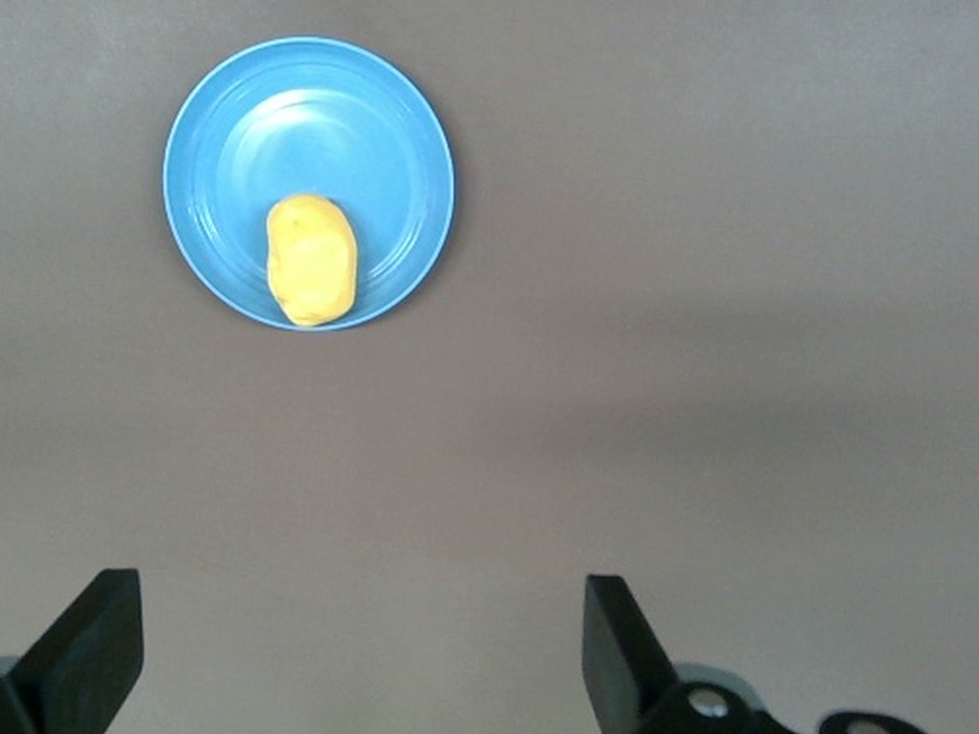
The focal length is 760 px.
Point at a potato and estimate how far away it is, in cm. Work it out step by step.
Pixel: (312, 248)
Edge pixels: (312, 195), (312, 326)
Size in pixels = 326 - 195 = 131 px
Real size ≈ 8.8 cm
Distance = focal length * real size / size in pixels = 760 * 8.8 / 131 = 51.1 cm
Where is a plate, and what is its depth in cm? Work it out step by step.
Pixel: (308, 115)
Edge pixels: (164, 183), (452, 183)
Size in pixels = 452 - 164 = 288 px
Real size ≈ 19.9 cm
Distance = focal length * real size / size in pixels = 760 * 19.9 / 288 = 52.5 cm
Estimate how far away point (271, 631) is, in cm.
61.9
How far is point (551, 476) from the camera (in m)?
0.589
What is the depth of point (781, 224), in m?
0.547
